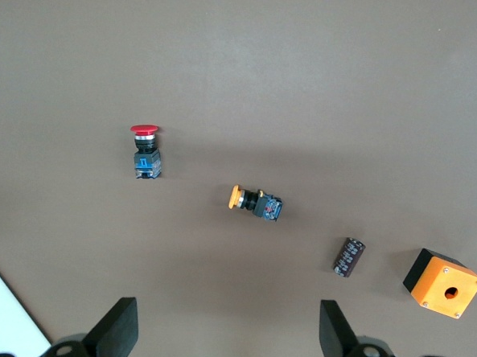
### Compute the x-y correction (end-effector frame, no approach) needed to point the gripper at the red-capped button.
Needs 5.7 inches to the left and 4.6 inches up to point at the red-capped button.

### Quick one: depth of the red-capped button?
Roughly 17.7 inches.

